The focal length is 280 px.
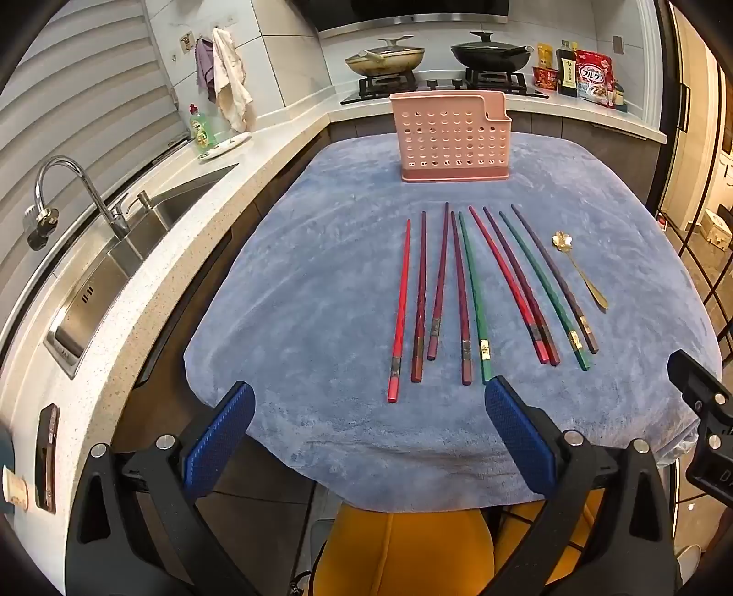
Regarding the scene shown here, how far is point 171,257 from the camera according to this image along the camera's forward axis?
0.332 meters

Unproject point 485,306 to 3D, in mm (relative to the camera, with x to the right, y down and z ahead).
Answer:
(114, 8, 255)

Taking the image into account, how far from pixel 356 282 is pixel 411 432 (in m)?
0.168

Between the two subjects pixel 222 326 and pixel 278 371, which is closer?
pixel 278 371

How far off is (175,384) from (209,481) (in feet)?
1.118

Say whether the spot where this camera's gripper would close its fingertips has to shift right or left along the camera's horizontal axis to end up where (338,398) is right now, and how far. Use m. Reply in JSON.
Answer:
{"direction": "left", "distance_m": 0.024}

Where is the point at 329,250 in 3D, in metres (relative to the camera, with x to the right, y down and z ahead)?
(-0.048, -0.060, 0.350)

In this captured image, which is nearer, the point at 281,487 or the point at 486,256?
the point at 486,256

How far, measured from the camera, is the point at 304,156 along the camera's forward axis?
2.211ft

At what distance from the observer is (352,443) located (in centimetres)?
20.9

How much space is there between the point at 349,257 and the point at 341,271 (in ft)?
0.077

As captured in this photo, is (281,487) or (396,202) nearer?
(396,202)

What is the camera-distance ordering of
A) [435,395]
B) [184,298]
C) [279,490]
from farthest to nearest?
[279,490] → [184,298] → [435,395]

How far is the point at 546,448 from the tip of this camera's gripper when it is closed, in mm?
87

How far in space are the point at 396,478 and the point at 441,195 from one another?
37.1cm

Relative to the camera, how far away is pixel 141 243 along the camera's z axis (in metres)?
0.609

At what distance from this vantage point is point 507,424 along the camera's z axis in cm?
8.8

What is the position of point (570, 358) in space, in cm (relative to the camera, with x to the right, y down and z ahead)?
(18.0, 5.4, 19.9)

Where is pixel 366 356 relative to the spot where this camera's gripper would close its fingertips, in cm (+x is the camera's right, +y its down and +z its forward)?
(-0.1, 1.7, 11.4)

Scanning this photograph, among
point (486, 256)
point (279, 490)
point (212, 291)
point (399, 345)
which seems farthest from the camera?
point (279, 490)

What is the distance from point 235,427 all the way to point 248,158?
26.05 inches

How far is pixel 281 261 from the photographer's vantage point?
0.357 m

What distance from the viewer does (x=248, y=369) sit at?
0.258 metres

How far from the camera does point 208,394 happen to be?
9.97 inches

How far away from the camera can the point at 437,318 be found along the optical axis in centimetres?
25.3

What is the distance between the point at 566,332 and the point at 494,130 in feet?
1.038

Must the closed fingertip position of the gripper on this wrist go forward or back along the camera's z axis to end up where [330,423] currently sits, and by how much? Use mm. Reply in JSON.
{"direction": "forward", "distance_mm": 81}
